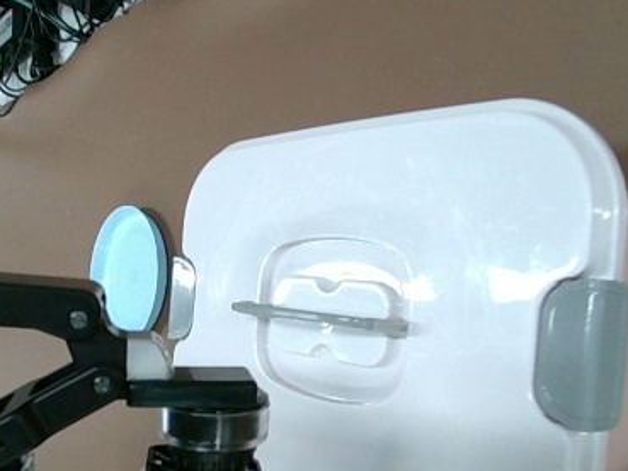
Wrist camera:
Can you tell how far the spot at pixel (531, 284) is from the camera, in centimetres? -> 30.7 centimetres
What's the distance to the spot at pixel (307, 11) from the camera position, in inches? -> 26.5 inches
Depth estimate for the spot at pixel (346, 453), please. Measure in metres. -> 0.376 metres
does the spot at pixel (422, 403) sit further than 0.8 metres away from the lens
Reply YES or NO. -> NO
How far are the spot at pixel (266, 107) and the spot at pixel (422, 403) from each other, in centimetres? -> 43.8 centimetres
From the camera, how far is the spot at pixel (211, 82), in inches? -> 30.7 inches
